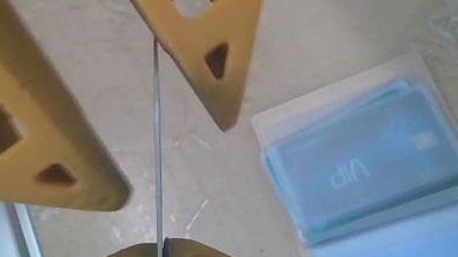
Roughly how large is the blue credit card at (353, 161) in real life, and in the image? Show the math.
Physical span ≈ 9.5 cm
Edges: (278, 188), (445, 130)
Span in the image = √((445 − 278)² + (188 − 130)²) = 177 px
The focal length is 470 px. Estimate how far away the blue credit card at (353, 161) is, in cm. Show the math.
Depth = focal length × physical span ÷ span in the image = 470 × 9.5 ÷ 177 = 25.2 cm
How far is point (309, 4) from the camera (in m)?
0.32
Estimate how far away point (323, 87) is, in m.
0.29
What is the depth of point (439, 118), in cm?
25.5
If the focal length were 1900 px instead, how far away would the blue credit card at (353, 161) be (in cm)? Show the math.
Depth = focal length × physical span ÷ span in the image = 1900 × 9.5 ÷ 177 = 102.0 cm
